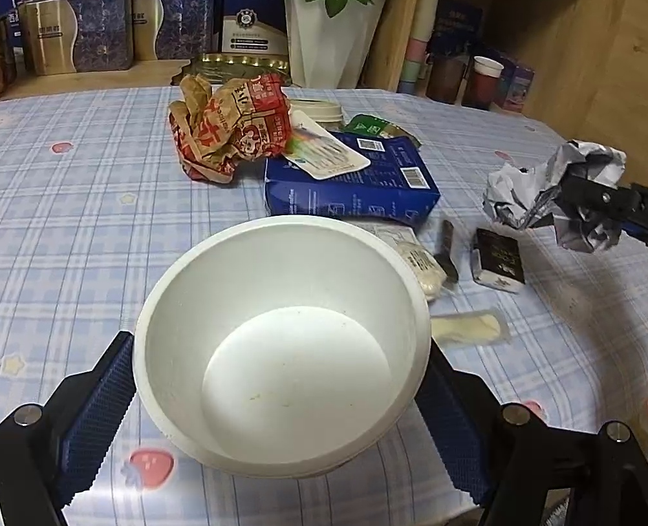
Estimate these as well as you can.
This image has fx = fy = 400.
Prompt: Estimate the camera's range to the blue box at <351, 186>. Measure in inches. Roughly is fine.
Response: Roughly 13 inches from the viewpoint.

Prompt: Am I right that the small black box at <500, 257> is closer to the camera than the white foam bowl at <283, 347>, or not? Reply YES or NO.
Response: NO

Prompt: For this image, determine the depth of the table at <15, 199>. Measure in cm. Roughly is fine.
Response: It's 30 centimetres away.

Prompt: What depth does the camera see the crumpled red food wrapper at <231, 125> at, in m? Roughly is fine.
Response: About 0.33 metres.

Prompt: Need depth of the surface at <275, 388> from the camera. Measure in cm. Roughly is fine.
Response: Its depth is about 12 centimetres.

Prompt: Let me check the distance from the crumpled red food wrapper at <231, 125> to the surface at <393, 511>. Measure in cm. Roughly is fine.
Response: My estimate is 32 centimetres.

